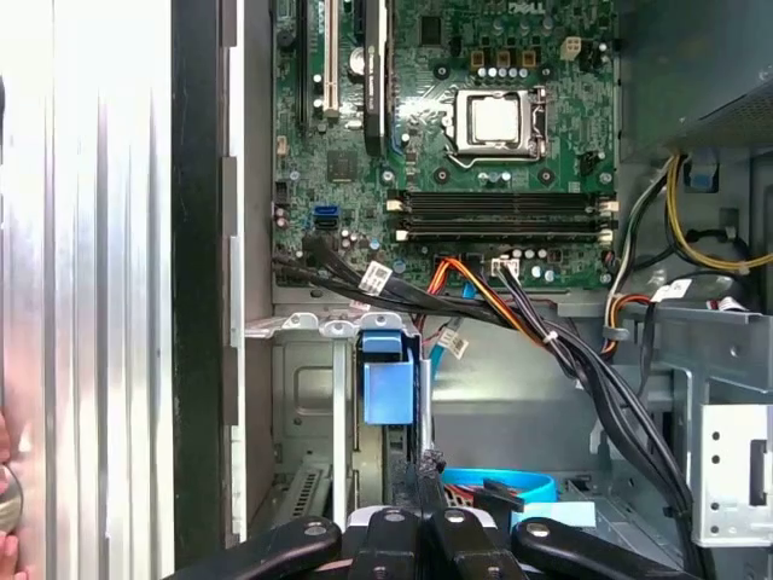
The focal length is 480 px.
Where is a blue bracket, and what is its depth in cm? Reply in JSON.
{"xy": [388, 380], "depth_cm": 20.5}
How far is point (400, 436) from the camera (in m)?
0.21
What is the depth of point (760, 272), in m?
0.34
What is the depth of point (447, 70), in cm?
34.3
